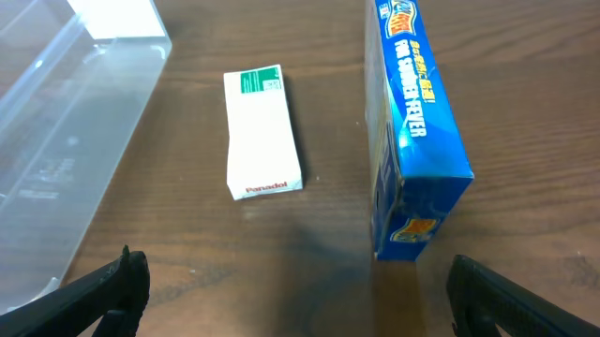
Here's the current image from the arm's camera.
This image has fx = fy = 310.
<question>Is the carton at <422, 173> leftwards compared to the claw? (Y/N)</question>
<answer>N</answer>
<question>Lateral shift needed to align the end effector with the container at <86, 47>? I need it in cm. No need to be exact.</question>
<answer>19 left</answer>
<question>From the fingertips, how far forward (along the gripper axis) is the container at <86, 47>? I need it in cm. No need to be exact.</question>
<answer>21</answer>
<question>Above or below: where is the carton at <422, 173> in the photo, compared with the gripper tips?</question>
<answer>above</answer>
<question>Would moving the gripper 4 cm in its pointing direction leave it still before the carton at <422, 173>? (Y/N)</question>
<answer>N</answer>
